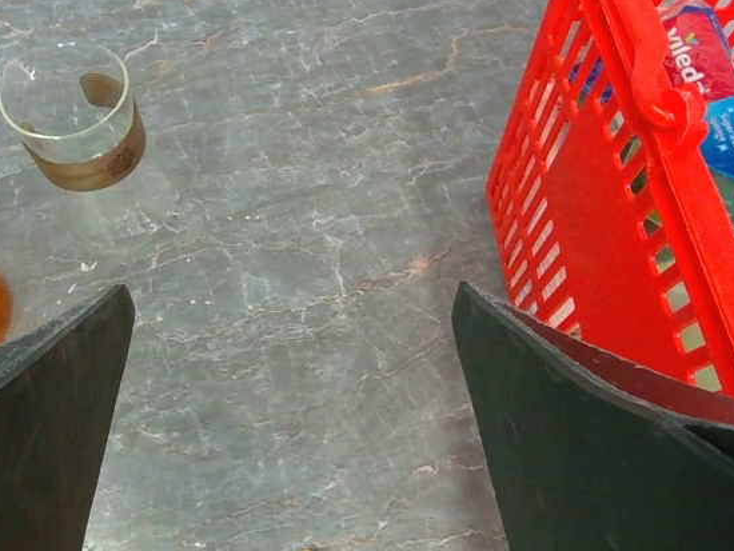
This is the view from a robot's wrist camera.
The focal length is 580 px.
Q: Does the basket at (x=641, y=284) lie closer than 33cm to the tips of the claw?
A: yes
